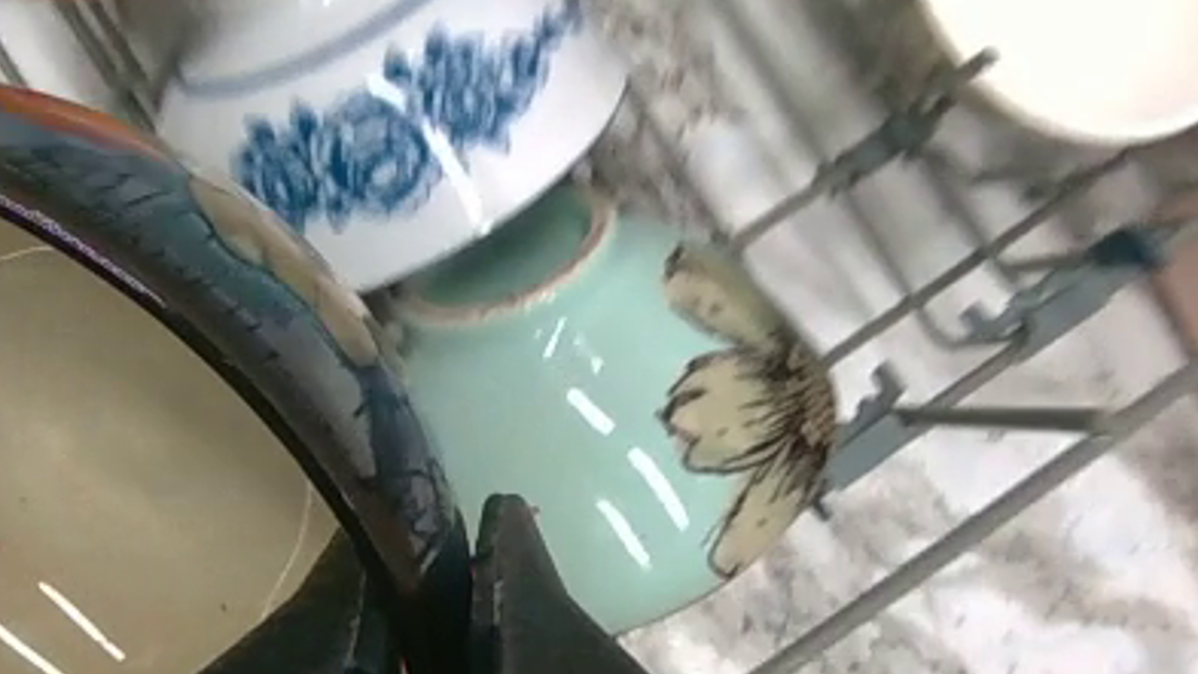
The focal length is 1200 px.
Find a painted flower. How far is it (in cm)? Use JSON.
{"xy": [748, 416], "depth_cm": 24.9}
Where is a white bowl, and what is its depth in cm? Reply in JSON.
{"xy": [394, 83], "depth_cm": 24.1}
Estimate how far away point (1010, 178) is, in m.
0.404
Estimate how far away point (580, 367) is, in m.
0.243
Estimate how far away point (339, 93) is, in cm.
24.1
